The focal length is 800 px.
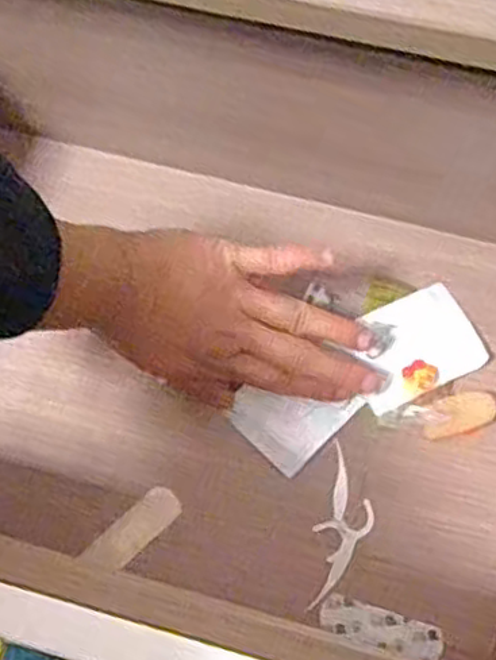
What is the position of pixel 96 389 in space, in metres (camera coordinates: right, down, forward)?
(-0.095, 0.037, 0.495)

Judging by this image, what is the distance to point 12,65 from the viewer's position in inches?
19.88

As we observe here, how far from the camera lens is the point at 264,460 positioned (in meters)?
0.48

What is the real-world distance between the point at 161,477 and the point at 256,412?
0.231 feet

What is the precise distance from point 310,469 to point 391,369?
78mm

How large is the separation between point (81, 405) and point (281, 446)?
0.13 metres

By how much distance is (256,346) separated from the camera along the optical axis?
1.472ft

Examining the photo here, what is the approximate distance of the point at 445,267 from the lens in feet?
1.71

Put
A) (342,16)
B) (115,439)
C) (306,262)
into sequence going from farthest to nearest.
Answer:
(115,439) → (306,262) → (342,16)

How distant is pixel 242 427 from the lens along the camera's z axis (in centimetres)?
48.6

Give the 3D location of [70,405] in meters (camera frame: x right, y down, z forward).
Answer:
(-0.111, 0.047, 0.494)

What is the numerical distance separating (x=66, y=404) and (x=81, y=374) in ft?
0.07

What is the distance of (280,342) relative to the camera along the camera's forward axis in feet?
1.47

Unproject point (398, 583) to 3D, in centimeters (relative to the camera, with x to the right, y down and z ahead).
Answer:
(8.7, 14.7, 45.1)

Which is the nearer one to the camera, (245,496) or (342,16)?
(342,16)

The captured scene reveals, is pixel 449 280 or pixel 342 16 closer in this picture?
pixel 342 16

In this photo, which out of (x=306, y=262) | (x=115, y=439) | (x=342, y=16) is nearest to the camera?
(x=342, y=16)

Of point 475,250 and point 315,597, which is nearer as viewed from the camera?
point 315,597

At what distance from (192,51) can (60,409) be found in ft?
0.75

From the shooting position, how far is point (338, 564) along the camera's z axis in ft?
1.48

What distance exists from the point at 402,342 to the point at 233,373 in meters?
0.11

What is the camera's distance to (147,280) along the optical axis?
41.9cm

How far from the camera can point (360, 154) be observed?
0.51 m
